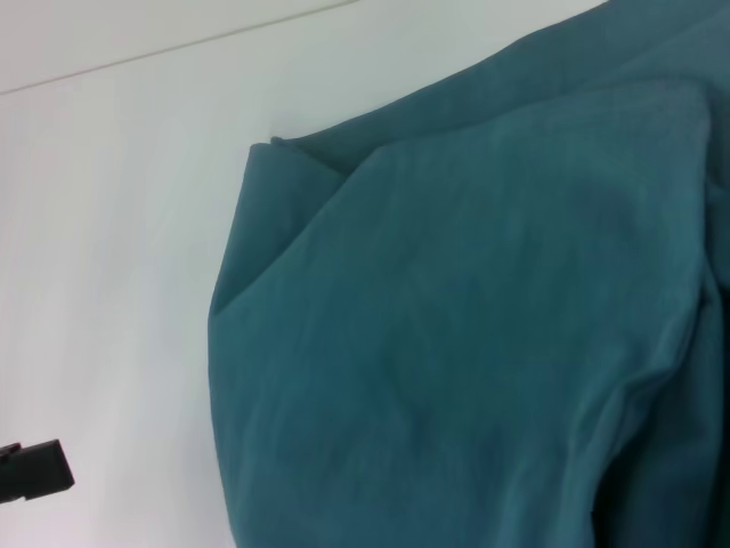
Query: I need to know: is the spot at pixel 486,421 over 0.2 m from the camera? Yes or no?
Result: Yes
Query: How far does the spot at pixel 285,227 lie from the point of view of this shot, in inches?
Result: 15.7 in
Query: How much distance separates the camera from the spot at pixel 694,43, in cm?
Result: 28.9 cm
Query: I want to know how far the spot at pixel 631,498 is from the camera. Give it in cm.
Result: 26.0 cm
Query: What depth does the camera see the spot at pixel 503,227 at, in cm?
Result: 31.9 cm
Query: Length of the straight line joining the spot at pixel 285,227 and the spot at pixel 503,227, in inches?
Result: 5.4 in
